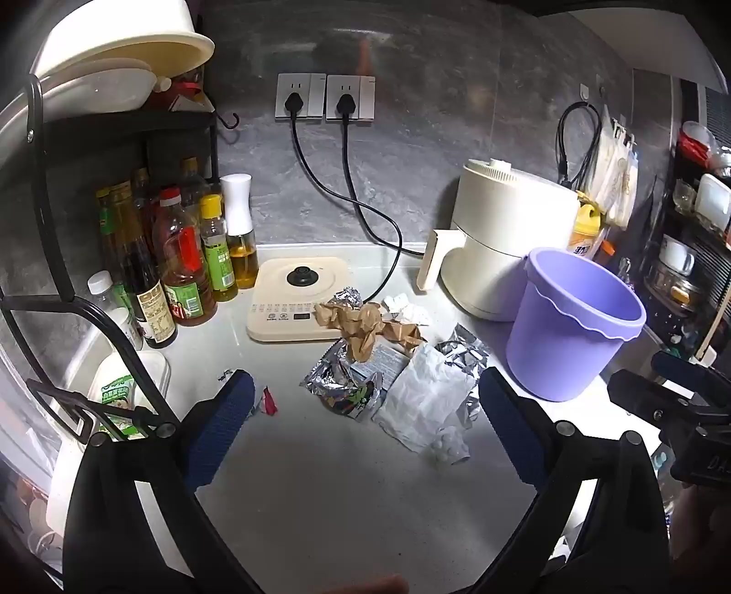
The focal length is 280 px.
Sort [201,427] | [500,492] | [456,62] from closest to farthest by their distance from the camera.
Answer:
[201,427]
[500,492]
[456,62]

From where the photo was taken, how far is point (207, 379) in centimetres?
31.8

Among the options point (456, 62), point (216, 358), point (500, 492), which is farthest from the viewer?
point (456, 62)

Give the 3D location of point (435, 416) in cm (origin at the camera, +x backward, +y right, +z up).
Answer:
(-27.5, 7.6, -13.1)

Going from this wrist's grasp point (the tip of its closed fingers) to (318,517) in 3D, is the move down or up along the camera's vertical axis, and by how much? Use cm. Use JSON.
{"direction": "down", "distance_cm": 17.1}

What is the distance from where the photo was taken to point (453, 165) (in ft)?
1.698

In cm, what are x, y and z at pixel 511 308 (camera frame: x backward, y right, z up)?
(-43.4, 25.2, -2.6)

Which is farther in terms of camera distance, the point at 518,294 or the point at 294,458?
the point at 518,294

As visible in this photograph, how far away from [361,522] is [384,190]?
53.2 cm

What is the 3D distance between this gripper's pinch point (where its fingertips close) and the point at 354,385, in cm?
17.8

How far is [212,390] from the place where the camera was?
30.5 cm

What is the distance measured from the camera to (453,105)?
44.4 centimetres

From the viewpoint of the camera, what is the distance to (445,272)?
53.4 cm

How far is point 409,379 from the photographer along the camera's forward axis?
304 millimetres

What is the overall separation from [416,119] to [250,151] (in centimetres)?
31.6

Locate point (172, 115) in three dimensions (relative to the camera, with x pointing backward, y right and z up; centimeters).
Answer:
(-22.2, -22.6, 21.0)

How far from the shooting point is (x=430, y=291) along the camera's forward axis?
54.0cm

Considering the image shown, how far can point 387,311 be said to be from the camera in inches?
18.77

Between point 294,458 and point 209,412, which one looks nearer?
point 209,412

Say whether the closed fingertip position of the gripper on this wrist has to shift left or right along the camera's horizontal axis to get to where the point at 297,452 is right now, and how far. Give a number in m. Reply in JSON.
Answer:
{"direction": "left", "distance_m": 0.070}

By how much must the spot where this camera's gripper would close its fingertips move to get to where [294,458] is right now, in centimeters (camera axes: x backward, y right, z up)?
(-11.8, -7.1, -13.5)

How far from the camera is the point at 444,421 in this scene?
0.893 feet

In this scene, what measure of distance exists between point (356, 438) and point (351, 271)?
0.365 meters

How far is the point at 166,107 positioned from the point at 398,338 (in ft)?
1.397

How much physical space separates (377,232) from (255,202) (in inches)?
10.12

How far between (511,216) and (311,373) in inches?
13.83

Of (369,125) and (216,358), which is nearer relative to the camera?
(216,358)
